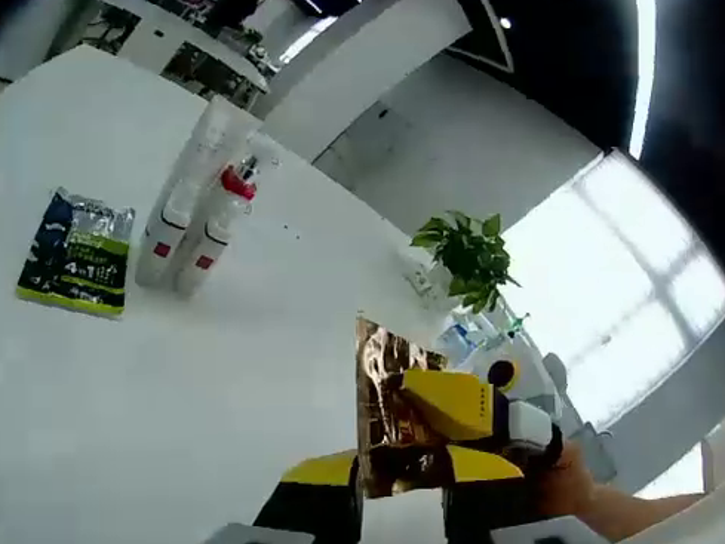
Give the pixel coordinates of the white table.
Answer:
(132, 408)

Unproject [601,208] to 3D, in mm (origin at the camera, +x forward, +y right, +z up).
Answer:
(1978, 1908, 591)

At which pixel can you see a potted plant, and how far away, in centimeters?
(466, 252), 99.4 centimeters

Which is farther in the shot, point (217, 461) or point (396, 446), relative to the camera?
point (217, 461)

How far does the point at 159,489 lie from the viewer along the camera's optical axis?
145 mm

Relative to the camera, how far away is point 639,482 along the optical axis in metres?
1.233

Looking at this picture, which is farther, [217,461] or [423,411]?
[217,461]

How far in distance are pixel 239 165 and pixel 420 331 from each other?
0.643m

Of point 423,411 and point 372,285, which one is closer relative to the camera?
point 423,411

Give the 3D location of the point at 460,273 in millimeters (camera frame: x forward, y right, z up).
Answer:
(1001, 322, -2)

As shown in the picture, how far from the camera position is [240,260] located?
1.387 ft

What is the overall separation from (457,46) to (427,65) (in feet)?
1.506

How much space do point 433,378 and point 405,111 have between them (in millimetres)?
3592

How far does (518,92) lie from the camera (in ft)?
8.340

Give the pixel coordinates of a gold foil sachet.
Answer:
[387,430]

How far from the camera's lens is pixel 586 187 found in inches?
81.71

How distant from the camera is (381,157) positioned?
3172 mm

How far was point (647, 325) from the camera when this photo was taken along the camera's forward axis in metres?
1.590

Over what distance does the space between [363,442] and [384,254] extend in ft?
3.190

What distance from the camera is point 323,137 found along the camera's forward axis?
271.0cm
